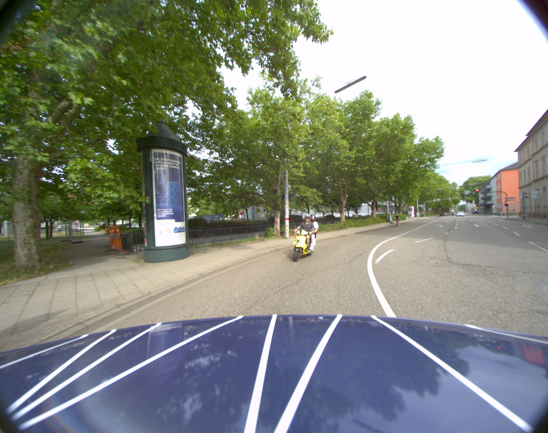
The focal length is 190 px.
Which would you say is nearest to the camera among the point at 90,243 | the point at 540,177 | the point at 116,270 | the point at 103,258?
the point at 116,270

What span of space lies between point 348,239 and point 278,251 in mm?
7426

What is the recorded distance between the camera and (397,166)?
18.9 m

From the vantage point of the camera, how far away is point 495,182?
198 feet

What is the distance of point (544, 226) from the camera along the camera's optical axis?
701 inches

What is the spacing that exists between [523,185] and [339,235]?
151 ft

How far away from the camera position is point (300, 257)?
703 centimetres

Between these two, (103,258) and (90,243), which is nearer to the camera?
(103,258)

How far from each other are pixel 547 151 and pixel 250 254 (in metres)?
42.0

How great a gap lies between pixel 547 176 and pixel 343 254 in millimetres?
37658

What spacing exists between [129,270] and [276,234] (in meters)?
9.56

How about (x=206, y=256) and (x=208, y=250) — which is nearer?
(x=206, y=256)

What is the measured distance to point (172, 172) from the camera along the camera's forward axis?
691 cm

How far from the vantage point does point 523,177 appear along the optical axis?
36662 mm

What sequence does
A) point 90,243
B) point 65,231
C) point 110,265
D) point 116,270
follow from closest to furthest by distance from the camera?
point 116,270 → point 110,265 → point 90,243 → point 65,231

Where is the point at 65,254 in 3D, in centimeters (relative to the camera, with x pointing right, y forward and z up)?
(-1175, 1077, -201)

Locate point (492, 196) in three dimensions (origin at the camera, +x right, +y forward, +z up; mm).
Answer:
(73467, 65157, 7425)

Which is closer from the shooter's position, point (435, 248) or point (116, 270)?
point (116, 270)

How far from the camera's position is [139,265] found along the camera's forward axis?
711 cm

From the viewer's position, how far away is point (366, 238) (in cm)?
1406

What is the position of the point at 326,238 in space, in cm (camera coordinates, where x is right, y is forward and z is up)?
(382, 1433, -147)

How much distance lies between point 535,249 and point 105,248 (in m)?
22.7

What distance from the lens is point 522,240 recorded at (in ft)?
34.3
